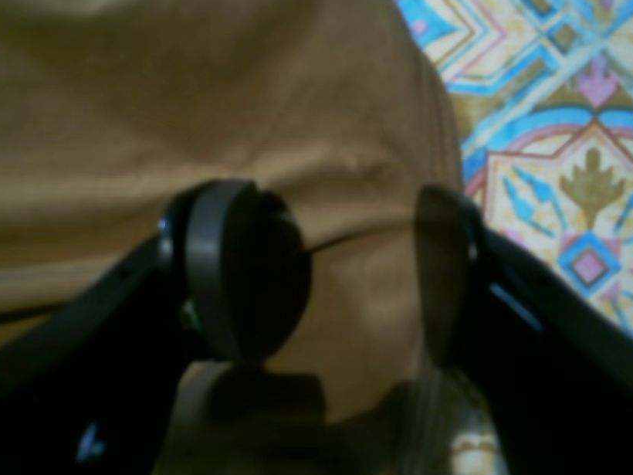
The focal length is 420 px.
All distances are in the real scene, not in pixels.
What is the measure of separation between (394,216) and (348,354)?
35 mm

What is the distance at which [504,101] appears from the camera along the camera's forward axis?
0.114 meters

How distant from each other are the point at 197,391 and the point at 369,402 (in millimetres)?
41

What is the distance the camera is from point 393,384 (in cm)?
9.9

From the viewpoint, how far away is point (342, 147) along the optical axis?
0.106m

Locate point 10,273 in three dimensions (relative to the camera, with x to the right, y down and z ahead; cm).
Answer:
(-8.0, 1.0, 11.3)

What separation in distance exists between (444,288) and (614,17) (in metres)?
0.093

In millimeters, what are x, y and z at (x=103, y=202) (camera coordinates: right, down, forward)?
(-56, -9, 112)

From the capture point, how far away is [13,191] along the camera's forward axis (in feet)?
0.368

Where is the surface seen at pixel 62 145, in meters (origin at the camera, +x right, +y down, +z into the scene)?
(-0.067, -0.024, 0.114)

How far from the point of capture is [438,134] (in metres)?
0.108

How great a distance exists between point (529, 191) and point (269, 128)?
7.1 cm

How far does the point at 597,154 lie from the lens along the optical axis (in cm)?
11.0

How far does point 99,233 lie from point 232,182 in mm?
45

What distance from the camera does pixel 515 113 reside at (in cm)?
11.4

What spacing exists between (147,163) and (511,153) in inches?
3.84

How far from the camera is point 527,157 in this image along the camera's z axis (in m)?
0.112

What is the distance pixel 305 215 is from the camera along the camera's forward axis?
0.106 metres
